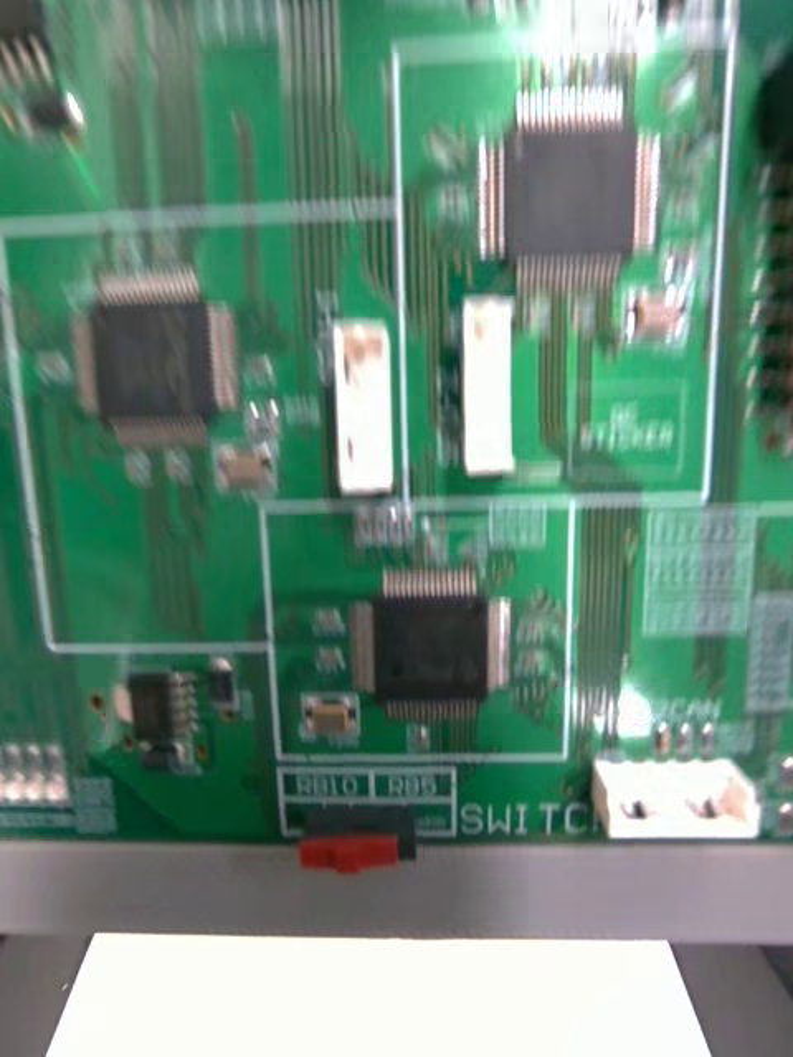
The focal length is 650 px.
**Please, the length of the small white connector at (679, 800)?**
0.013 meters

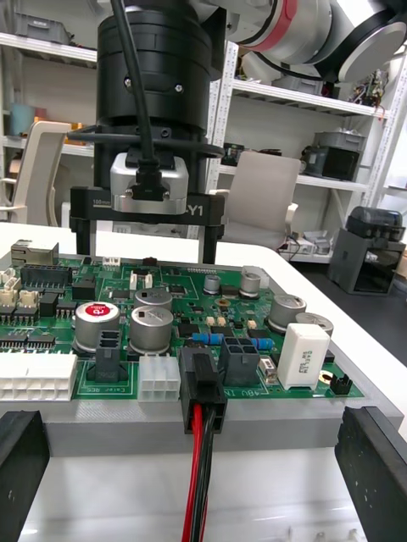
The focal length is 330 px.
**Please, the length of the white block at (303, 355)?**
0.026 meters

